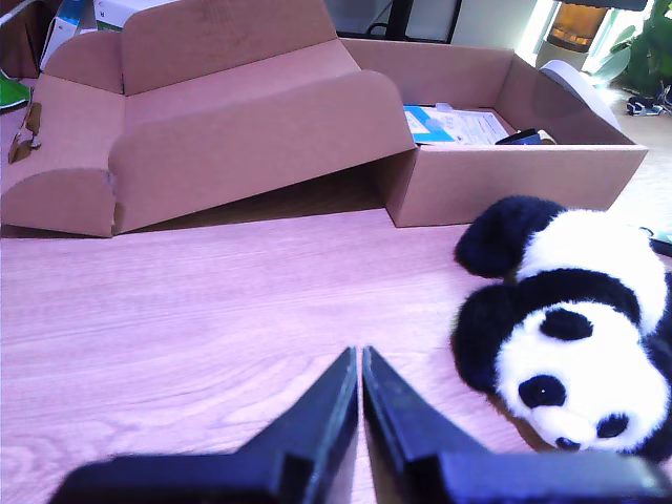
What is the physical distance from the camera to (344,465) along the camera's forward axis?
10.4cm

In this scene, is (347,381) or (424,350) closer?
(347,381)

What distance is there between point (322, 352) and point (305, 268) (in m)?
0.06

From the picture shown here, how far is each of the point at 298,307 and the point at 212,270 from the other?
5.4 cm

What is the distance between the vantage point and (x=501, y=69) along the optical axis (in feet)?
1.72

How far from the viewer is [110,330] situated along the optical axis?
0.23m

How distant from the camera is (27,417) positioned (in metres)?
0.20

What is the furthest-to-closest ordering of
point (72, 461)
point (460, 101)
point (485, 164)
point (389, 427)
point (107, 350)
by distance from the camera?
point (460, 101)
point (485, 164)
point (107, 350)
point (72, 461)
point (389, 427)

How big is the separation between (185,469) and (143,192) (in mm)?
272

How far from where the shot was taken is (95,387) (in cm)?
21.4

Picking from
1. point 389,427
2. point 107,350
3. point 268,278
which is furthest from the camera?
point 268,278

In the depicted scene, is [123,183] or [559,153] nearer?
[123,183]

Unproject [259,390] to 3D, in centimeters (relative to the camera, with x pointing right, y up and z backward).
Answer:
(-4.2, -6.1, -22.6)

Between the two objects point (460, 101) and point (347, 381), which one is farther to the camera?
point (460, 101)

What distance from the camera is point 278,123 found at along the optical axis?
0.29m

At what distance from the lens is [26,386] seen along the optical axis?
0.21m

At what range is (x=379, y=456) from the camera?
0.10 meters

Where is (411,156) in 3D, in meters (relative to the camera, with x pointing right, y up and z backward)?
(0.043, 0.072, -0.324)

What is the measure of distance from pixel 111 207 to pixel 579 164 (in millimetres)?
336

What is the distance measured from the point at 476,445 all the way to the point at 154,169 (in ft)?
0.87

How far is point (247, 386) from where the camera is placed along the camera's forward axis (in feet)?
0.74

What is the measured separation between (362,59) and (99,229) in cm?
31.1

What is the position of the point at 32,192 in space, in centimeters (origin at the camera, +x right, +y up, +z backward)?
(-18.1, 4.0, -27.3)
